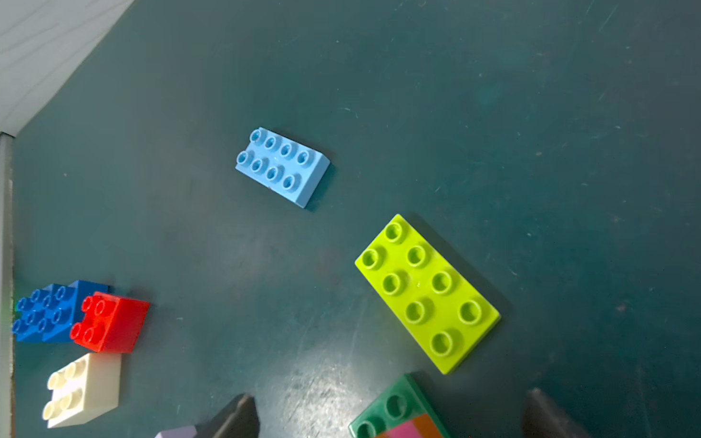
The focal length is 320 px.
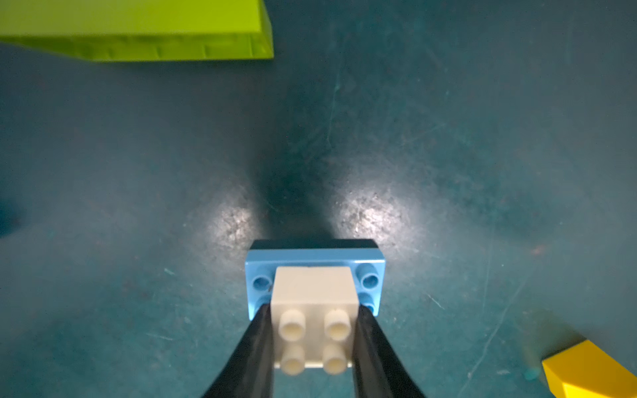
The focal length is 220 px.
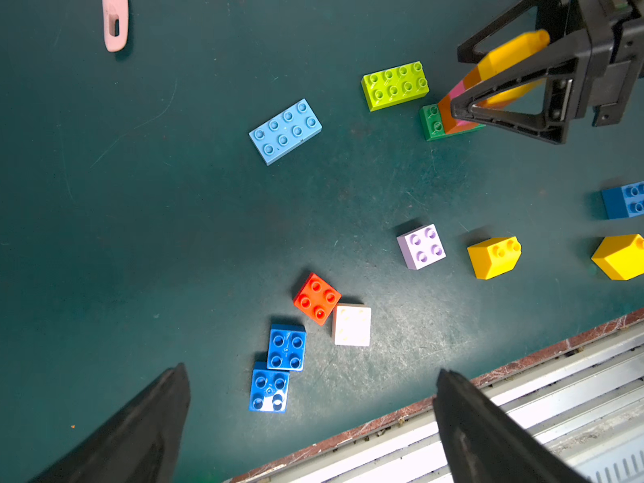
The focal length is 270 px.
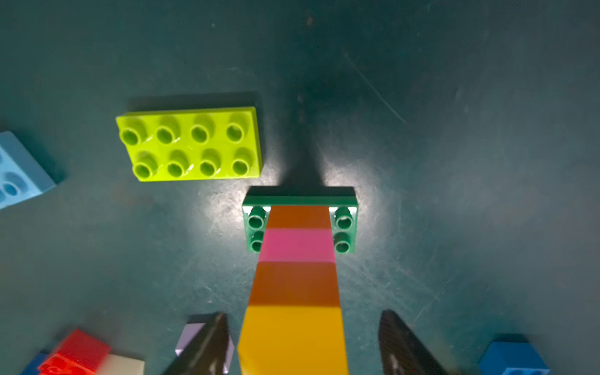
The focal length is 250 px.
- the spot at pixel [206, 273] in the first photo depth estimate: 22.2 cm
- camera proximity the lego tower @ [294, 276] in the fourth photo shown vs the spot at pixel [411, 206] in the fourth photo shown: the lego tower @ [294, 276] in the fourth photo shown
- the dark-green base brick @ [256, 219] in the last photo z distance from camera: 13.9 cm
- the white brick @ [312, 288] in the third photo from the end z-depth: 8.2 cm
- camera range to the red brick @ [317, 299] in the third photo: 23.8 cm
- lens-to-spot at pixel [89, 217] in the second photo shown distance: 9.2 cm
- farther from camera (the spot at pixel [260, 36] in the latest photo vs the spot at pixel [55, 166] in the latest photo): the spot at pixel [55, 166] in the latest photo
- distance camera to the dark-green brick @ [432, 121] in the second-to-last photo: 26.7 cm
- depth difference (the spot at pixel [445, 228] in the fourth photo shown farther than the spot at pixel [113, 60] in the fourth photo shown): 3.9 cm
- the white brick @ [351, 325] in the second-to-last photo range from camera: 24.1 cm
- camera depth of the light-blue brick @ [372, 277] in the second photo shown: 9.8 cm
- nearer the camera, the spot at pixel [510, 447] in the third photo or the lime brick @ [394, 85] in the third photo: the spot at pixel [510, 447] in the third photo
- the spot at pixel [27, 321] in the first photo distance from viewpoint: 26.5 cm
